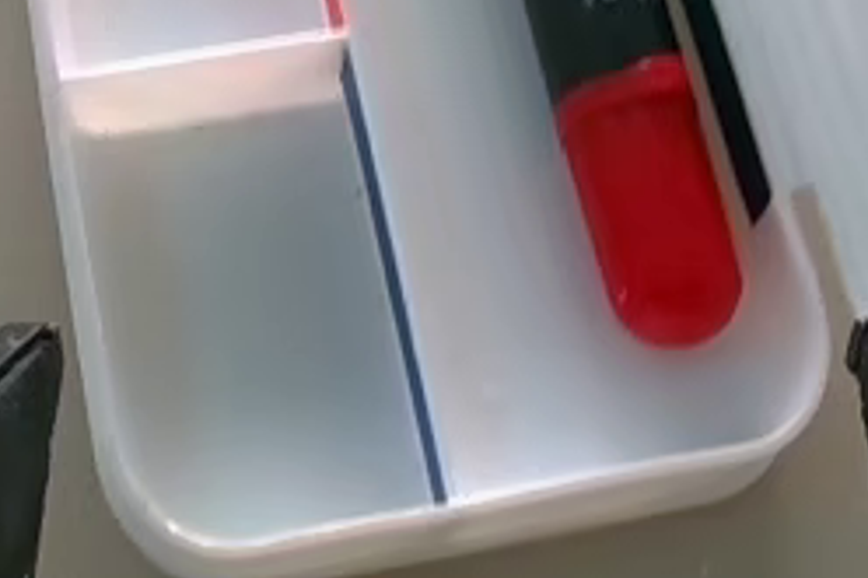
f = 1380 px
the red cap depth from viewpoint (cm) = 17
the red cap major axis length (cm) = 3
